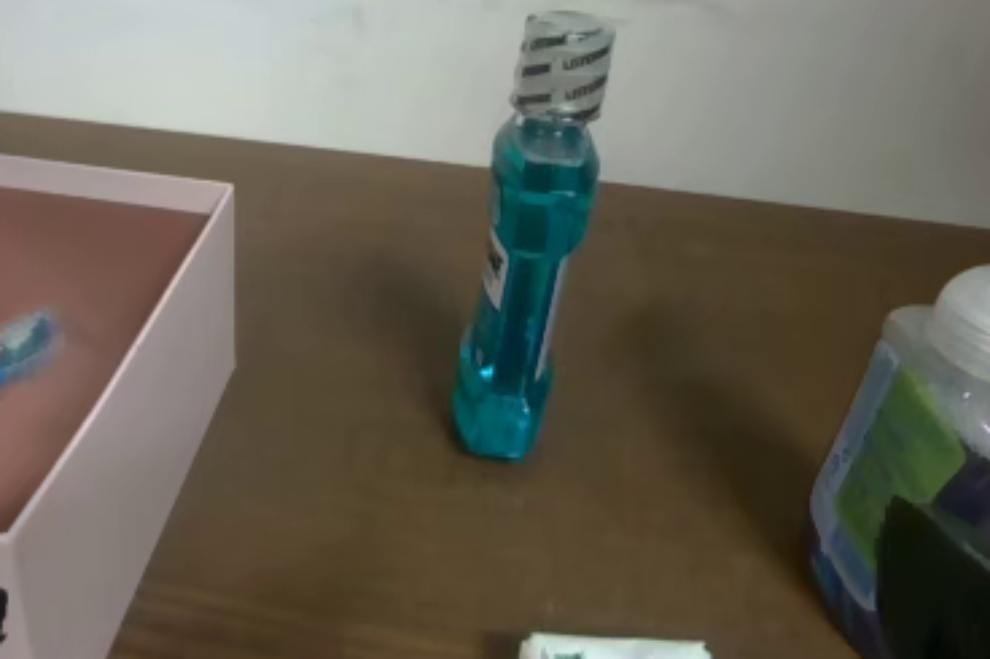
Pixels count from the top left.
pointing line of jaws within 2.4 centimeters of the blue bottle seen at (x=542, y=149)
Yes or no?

no

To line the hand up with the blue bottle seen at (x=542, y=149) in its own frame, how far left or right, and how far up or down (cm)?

5.1 to the right, then 2.4 down

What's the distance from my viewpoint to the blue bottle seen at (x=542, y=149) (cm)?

30.0

